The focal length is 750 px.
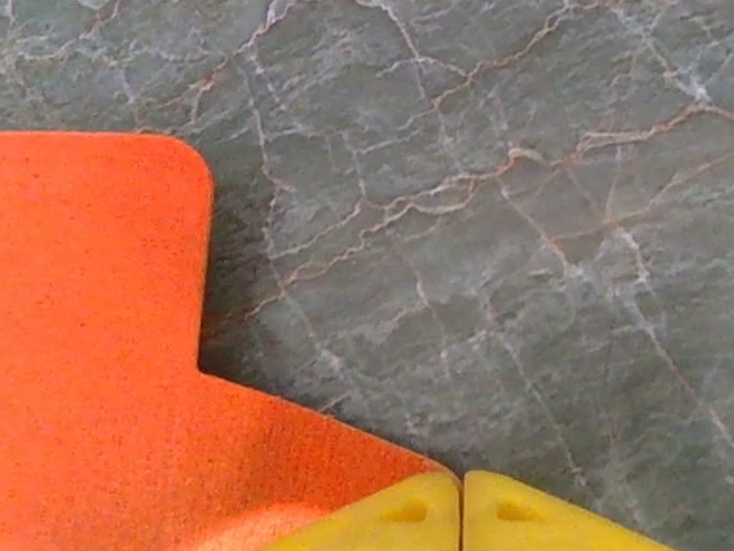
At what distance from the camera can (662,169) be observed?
9.5 centimetres

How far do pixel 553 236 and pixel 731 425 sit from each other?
0.108ft

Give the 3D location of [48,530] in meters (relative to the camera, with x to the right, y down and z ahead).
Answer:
(-0.041, 0.033, 0.106)

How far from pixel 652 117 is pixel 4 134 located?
94 mm

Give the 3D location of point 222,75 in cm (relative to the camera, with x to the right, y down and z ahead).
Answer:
(-2.2, -3.1, 11.6)

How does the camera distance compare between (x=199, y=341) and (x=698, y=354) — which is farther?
(x=199, y=341)

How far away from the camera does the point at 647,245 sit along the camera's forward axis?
0.311ft

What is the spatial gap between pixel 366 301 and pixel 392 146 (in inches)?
0.88

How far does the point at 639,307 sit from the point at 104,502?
75 mm

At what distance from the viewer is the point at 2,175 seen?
0.376 ft

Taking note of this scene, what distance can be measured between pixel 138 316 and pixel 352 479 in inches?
1.44

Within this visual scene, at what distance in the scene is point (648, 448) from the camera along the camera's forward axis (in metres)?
0.09

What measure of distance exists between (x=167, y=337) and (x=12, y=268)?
25 mm

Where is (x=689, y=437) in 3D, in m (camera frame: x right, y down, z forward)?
(0.041, 0.020, 0.091)

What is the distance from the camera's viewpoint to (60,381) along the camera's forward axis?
108mm

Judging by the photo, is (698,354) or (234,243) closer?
(698,354)

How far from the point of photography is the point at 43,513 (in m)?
0.11

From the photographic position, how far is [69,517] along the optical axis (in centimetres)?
10.5

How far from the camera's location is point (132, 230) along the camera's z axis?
109 mm

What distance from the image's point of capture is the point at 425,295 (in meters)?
0.10
